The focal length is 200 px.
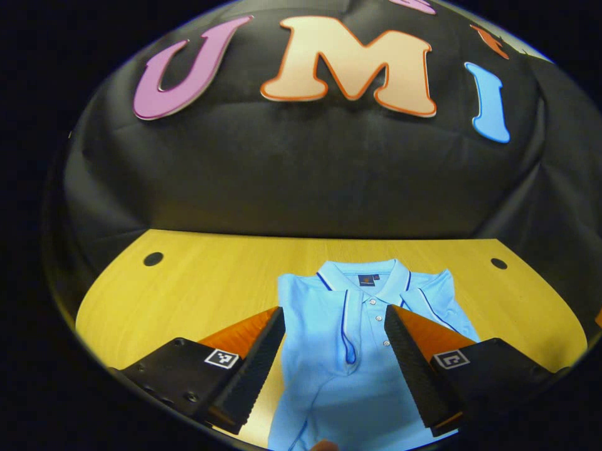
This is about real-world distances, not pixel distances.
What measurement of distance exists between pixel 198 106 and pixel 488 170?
0.647m

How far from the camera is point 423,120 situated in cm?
28.0

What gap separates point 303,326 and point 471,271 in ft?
1.144

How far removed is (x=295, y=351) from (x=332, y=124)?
0.385m

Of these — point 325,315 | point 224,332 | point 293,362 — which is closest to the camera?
point 224,332

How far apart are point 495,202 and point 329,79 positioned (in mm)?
534

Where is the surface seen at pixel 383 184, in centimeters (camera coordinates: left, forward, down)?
(-16.0, 36.4, -9.4)

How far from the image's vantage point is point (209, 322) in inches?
9.04

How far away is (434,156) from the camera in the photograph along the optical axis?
318 millimetres

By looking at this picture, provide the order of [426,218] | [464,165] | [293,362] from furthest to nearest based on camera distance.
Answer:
[426,218] → [464,165] → [293,362]

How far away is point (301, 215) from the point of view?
0.410 m

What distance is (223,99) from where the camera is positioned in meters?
0.273

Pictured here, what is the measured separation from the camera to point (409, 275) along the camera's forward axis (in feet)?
0.999

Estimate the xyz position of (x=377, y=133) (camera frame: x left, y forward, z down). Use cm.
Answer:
(-13.0, 30.6, -19.2)

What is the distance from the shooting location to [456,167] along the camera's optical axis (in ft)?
1.050

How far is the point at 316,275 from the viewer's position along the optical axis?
32.9cm

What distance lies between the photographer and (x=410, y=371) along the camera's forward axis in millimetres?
66

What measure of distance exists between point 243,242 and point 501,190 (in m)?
0.675

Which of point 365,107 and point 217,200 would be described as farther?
point 217,200

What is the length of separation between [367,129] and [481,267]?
404 millimetres

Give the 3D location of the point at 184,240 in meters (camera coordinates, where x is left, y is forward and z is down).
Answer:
(0.280, 0.420, 0.037)

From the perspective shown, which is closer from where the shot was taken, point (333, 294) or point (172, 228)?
point (333, 294)
